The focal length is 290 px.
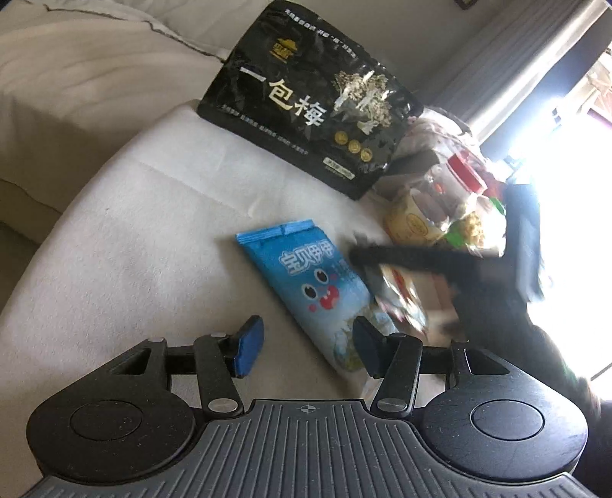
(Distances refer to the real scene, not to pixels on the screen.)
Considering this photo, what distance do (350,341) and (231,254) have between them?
0.332 ft

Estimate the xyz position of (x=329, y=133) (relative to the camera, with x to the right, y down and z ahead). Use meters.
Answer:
(0.026, -0.140, 0.315)

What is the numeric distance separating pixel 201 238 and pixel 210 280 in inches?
1.32

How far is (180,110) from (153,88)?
0.698ft

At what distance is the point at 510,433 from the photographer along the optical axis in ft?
0.138

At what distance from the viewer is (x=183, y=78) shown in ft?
1.477

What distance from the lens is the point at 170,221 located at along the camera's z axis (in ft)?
0.574

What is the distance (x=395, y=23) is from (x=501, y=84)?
1.616 ft

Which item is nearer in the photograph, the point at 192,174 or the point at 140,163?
the point at 140,163

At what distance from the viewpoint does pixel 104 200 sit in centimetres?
14.9

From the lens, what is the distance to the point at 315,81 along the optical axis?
28.0 centimetres

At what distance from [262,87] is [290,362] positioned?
0.268 m

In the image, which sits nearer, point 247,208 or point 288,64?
point 247,208

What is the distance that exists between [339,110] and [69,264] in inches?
12.06

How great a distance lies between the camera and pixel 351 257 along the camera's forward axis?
271 mm

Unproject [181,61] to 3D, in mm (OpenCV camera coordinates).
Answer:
(-280, -426, 488)

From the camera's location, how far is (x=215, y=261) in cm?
18.1

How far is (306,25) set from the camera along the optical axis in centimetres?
24.0

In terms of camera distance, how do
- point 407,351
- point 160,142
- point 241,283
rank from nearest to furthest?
point 407,351 < point 241,283 < point 160,142

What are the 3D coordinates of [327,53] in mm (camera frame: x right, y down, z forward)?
(24, -224, 264)

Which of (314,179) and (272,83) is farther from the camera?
(314,179)

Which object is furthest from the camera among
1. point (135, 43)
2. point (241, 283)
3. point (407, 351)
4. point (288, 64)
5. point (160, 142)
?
point (135, 43)

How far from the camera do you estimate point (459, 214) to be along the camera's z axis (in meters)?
0.353
